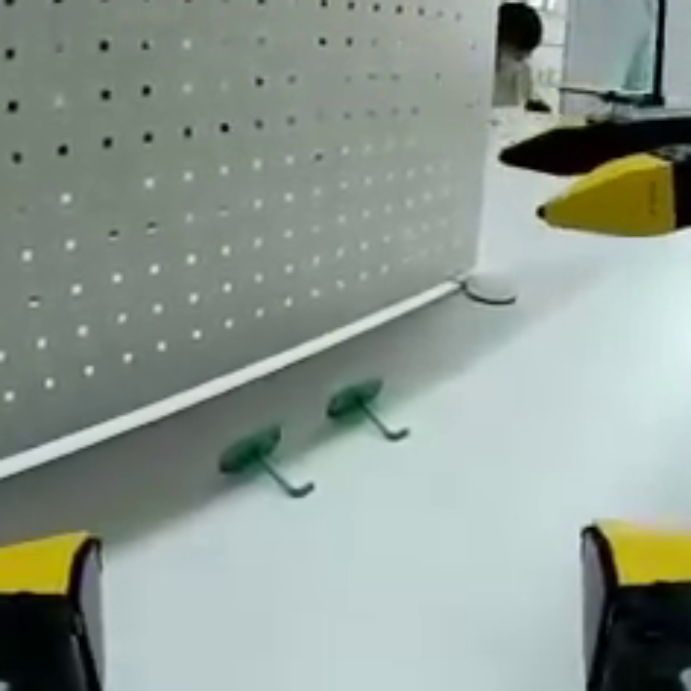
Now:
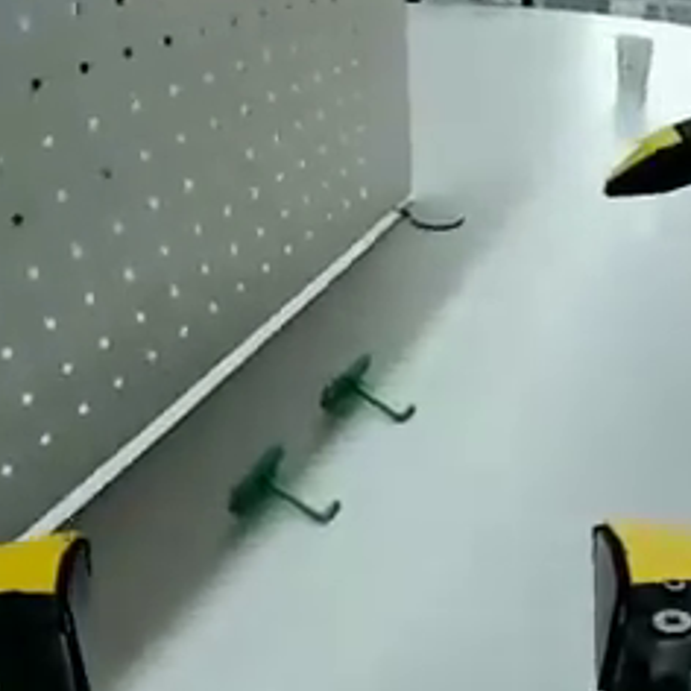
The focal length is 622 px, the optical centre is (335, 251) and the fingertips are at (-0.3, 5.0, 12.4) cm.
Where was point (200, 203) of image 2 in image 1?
[265, 221]
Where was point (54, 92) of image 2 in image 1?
[160, 104]
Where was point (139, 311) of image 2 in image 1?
[192, 293]
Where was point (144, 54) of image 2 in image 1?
[240, 90]
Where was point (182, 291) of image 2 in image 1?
[235, 289]
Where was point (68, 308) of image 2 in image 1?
[134, 273]
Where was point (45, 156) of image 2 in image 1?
[143, 150]
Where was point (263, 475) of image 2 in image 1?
[256, 448]
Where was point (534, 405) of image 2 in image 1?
[518, 451]
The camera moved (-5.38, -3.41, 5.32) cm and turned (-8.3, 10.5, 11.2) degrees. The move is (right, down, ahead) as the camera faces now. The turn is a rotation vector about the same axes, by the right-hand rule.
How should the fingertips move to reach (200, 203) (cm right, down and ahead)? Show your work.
Same point in image 1: (265, 221)
Lens distortion: small
Without the rotation = (265, 221) rotated by (8.3, -10.5, -11.2) degrees = (130, 153)
Parallax in x = 130 - 200 = -70 px
Pixels from centre = 130 - 335 = -205 px
Depth = (focal length × move right - pixels from centre × move ahead) / parallax = (622 × (-5.38) - (-205) × 5.32) / (-70) = (-3346.36 - (-1090.6)) / (-70) = -2255.76 / (-70) = 32.2 cm
Right of the camera = (x - centre x) × depth / focal length = (200 - 335) × 32.2 / 622 = -7.0 cm
Down from the camera = (y - centre y) × depth / focal length = (203 - 251) × 32.2 / 622 = -2.5 cm
From the fingertips = (right, down, depth) - fingertips = (-7.0, -2.5, 32.2) - (-0.3, 5.0, 12.4) = (-6.7, -7.5, 19.8) cm
Between the fingers? no
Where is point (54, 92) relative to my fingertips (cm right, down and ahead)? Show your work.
Same point in image 1: (160, 104)
Lens distortion: too large to triangulate
Estimated depth ≈ 23.6 cm
Right of the camera ≈ -11.8 cm
Down from the camera ≈ -6.7 cm
From the fingertips = (right, down, depth) - fingertips = (-11.8, -6.7, 23.6) - (-0.3, 5.0, 12.4) = (-11.5, -11.7, 11.2) cm
Between the fingers? no
